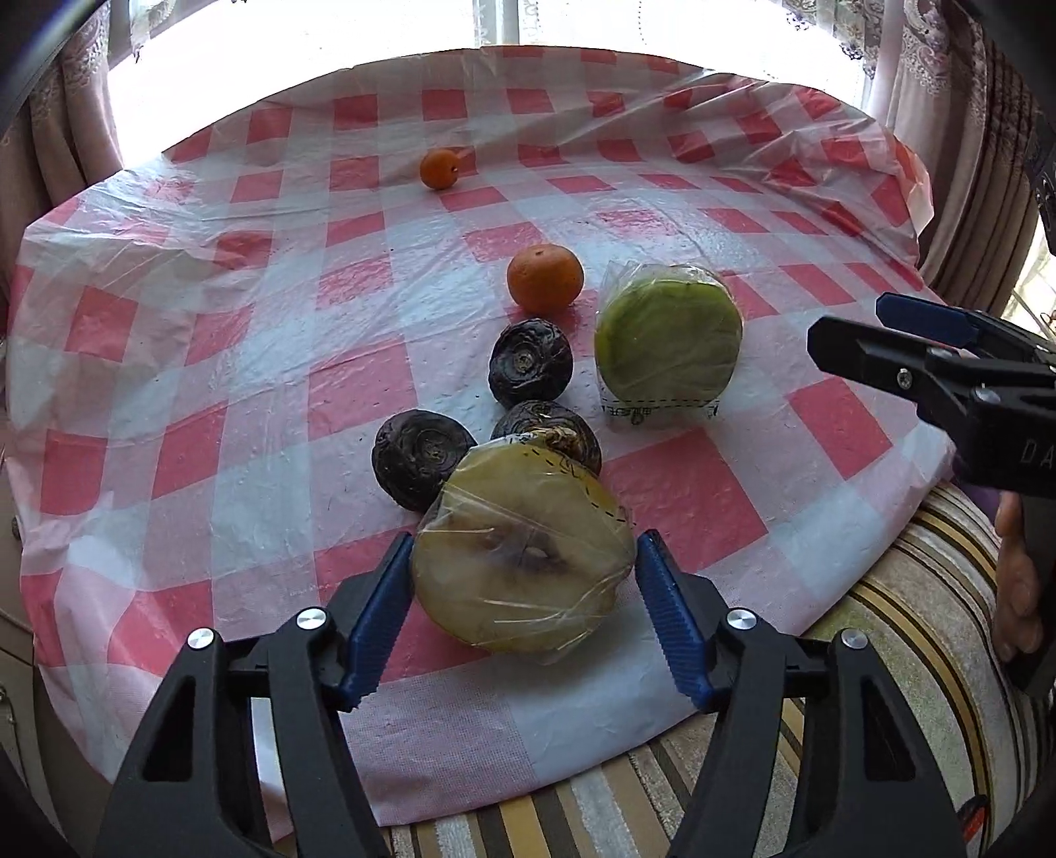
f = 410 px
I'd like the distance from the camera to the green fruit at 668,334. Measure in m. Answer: 0.144
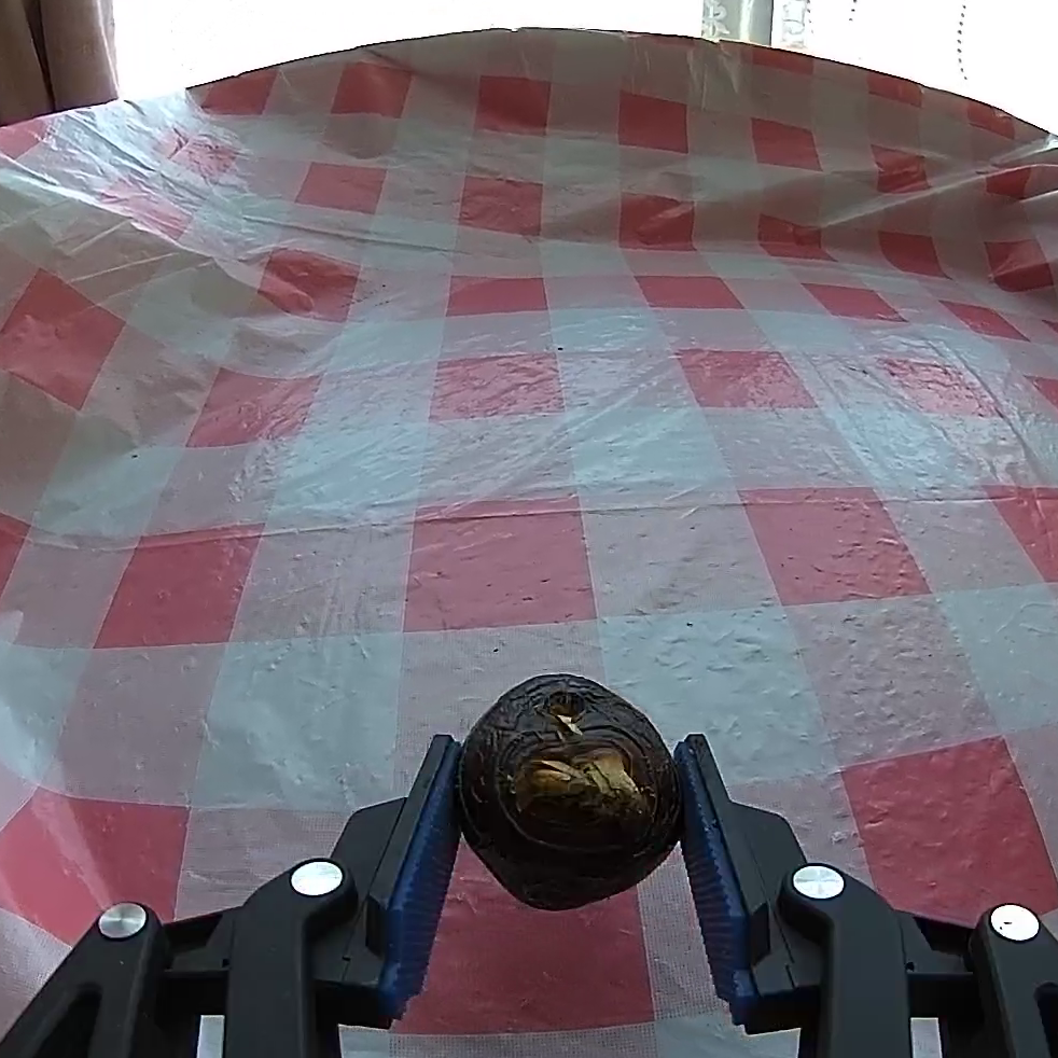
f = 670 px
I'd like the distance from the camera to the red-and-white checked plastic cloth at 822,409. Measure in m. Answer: 0.273
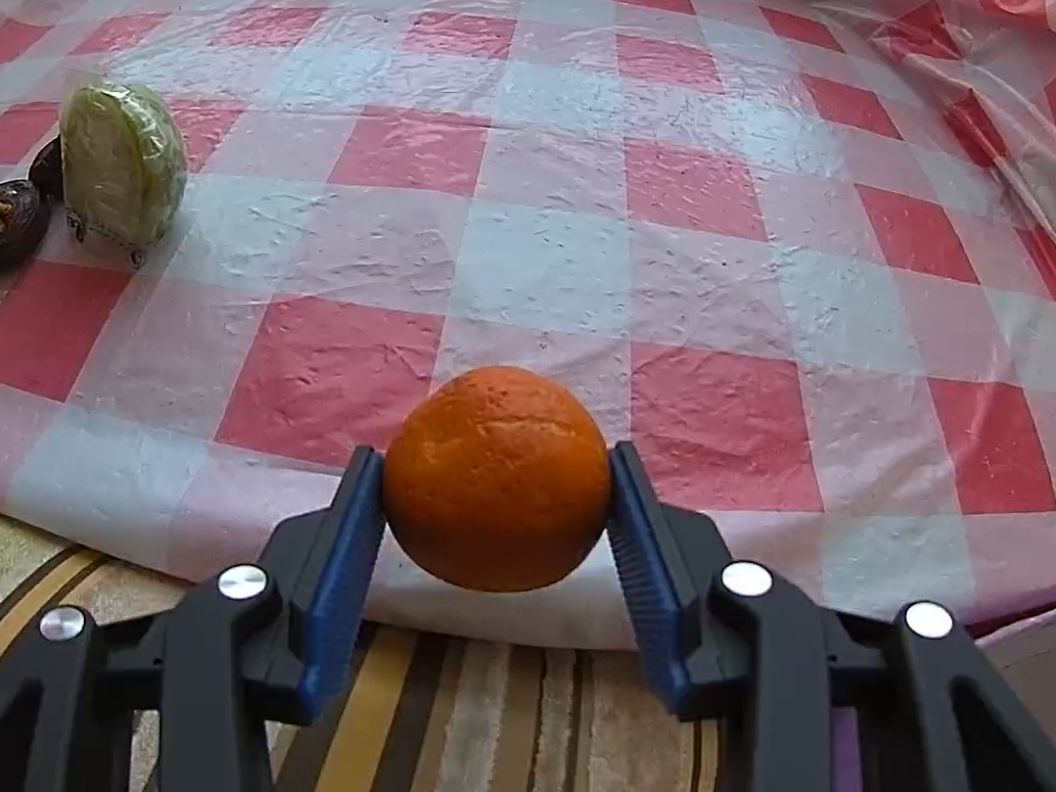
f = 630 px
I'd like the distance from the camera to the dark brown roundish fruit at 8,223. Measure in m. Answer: 0.185
